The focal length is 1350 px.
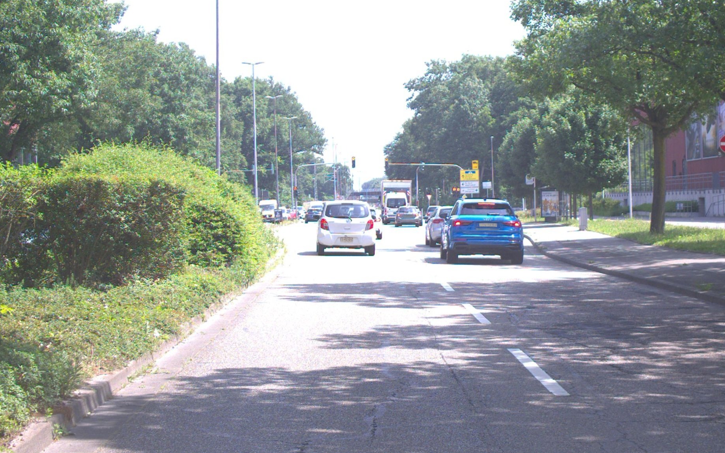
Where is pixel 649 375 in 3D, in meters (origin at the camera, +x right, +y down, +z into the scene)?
(2.50, 1.29, 11.76)

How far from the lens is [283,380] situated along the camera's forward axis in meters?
11.1

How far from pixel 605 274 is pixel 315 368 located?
1640 cm

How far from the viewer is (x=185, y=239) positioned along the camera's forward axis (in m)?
18.4

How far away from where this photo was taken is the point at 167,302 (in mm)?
15935

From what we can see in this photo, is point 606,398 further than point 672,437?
Yes

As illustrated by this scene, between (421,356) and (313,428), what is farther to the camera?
(421,356)

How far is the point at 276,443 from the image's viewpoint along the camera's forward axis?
327 inches

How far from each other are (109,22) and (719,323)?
53511 millimetres

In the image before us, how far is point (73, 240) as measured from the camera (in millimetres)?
17656

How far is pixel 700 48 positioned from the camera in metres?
34.0

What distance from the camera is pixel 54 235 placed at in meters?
17.9

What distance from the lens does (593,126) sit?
7703cm

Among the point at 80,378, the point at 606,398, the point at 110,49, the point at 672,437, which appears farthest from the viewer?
the point at 110,49

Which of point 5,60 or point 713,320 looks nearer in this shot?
point 713,320

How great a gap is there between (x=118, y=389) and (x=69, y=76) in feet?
164

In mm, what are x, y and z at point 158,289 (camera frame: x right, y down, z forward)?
(-2579, 794, 17009)

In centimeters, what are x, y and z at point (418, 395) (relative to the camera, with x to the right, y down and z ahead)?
(44, 129, 1038)

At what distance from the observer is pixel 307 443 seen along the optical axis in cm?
834

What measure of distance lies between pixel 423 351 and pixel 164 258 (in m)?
6.30

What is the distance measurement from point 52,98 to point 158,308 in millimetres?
49779

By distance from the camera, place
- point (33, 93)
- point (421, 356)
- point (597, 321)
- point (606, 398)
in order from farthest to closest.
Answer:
point (33, 93), point (597, 321), point (421, 356), point (606, 398)

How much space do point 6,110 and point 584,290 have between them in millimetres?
41071
